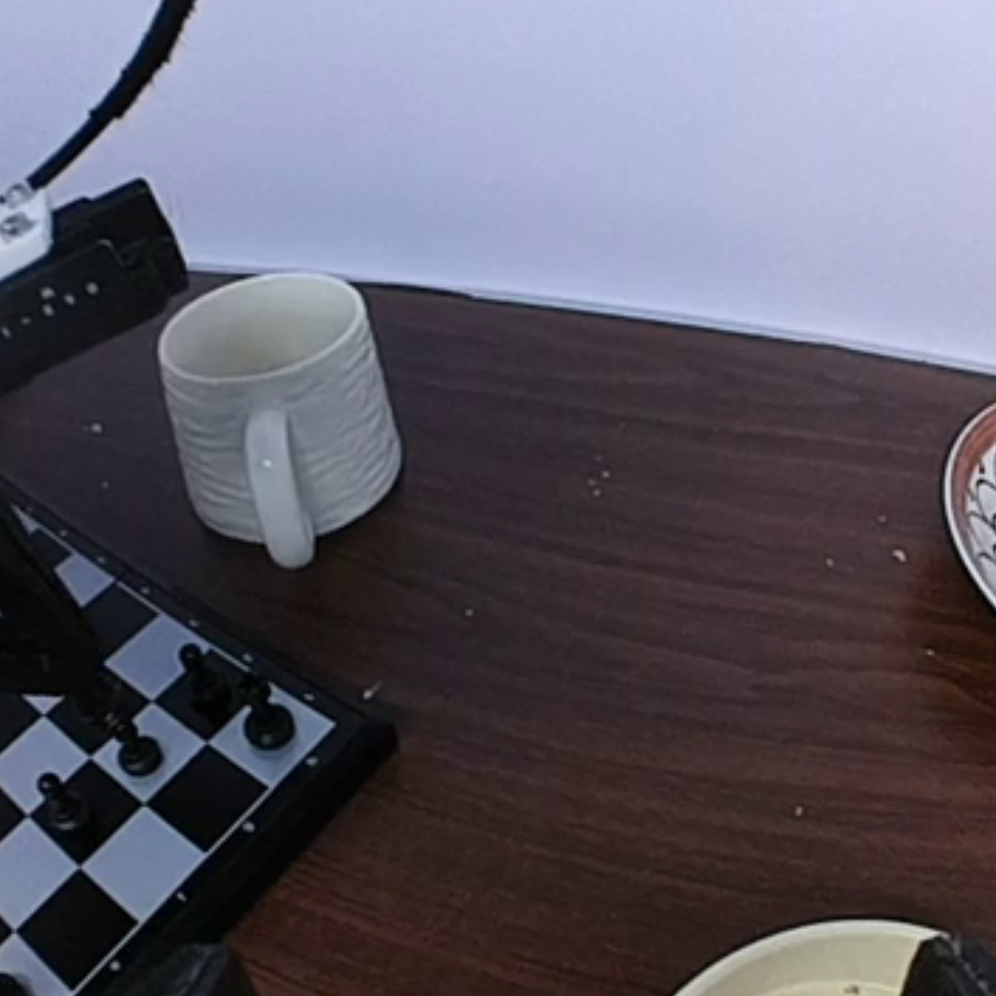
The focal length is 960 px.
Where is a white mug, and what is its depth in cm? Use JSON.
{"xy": [241, 435], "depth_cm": 36.6}
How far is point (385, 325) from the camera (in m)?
0.549
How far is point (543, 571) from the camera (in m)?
0.392
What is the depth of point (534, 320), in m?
0.548
